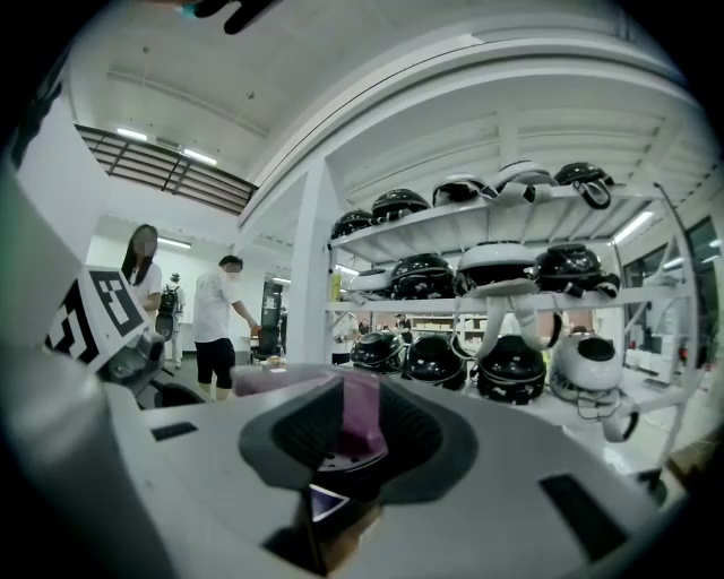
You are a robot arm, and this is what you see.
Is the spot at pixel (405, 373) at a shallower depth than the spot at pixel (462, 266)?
No
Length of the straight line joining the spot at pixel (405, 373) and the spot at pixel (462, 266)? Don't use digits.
Sixty centimetres
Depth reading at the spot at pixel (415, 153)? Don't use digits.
One hundred thirty-four centimetres
